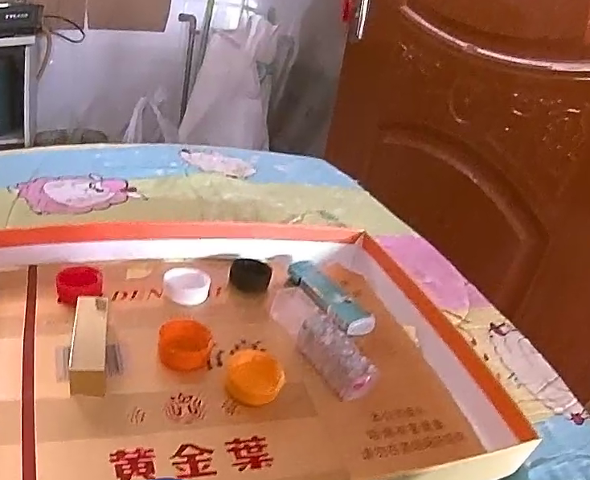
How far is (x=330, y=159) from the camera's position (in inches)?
47.16

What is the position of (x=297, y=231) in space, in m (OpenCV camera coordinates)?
(0.002, -0.006, 0.389)

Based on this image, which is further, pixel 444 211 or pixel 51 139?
pixel 51 139

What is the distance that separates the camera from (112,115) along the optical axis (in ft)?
6.407

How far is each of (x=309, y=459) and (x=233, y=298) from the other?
0.443 ft

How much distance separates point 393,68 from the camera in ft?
3.191

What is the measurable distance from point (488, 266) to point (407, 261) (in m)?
0.354

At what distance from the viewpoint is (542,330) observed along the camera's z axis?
660mm

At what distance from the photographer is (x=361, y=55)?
106.6 cm

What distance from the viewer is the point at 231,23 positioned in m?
2.039

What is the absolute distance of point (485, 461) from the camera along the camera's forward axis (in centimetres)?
21.6

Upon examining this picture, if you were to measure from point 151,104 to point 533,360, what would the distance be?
119.1 centimetres

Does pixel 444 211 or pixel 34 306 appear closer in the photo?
pixel 34 306

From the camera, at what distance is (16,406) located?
0.653 ft

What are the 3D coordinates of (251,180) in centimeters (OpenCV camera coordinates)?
(-4.7, -7.0, 57.5)

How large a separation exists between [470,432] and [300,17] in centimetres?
207.1

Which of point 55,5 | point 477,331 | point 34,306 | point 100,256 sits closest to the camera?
point 34,306

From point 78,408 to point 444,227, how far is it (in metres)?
0.758

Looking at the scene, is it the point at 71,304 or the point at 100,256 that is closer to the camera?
the point at 71,304

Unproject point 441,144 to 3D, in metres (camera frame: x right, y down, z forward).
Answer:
(0.268, -0.183, 0.862)

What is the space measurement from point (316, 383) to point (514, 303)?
0.549 metres

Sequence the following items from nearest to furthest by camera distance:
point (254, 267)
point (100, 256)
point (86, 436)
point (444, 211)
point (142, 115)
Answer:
point (86, 436) < point (100, 256) < point (254, 267) < point (444, 211) < point (142, 115)

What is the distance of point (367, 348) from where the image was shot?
317 mm
